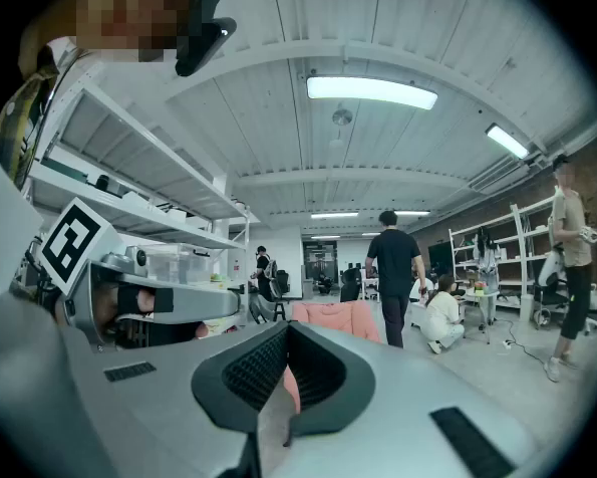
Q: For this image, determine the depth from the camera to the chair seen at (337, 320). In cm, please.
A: I'd estimate 109.1 centimetres.
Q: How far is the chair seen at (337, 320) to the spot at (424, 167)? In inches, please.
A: Straight line: 123.8 inches.
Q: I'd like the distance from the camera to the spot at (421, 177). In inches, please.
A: 95.0 inches or so.
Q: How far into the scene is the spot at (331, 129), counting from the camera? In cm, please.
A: It's about 171.8 centimetres away.
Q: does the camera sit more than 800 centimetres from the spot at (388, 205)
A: No
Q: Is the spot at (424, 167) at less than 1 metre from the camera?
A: No
